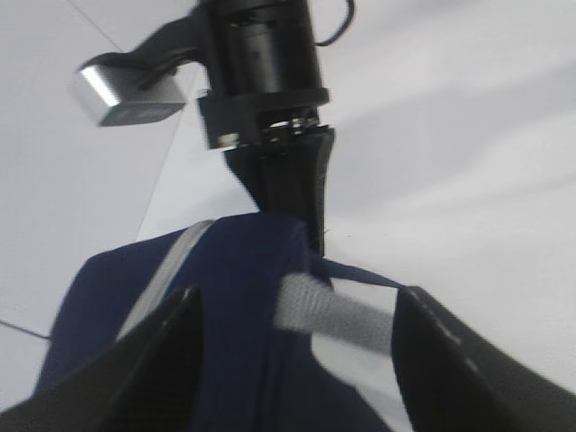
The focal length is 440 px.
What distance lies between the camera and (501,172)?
0.348 m

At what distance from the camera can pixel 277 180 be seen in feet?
0.802

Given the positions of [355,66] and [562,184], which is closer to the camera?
[562,184]

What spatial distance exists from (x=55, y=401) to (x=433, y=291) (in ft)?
0.938

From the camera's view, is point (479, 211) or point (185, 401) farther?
point (479, 211)

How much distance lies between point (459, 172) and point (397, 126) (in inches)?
3.64

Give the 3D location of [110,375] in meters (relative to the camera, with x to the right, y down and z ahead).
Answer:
(-0.033, 0.032, 0.083)

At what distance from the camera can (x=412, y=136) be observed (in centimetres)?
42.0

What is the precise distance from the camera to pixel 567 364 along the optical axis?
0.830 ft

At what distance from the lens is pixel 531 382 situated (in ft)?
0.258

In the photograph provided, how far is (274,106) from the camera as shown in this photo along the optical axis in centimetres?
22.2

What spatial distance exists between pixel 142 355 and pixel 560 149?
0.344 metres

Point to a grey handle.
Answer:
(332, 310)

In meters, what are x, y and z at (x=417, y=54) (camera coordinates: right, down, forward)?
(0.141, -0.161, 0.488)

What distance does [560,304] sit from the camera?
0.897 ft

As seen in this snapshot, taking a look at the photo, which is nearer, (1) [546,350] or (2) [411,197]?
(1) [546,350]

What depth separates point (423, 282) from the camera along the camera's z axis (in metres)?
0.328

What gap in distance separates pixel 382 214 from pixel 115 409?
32.9 cm

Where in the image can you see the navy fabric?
(234,316)
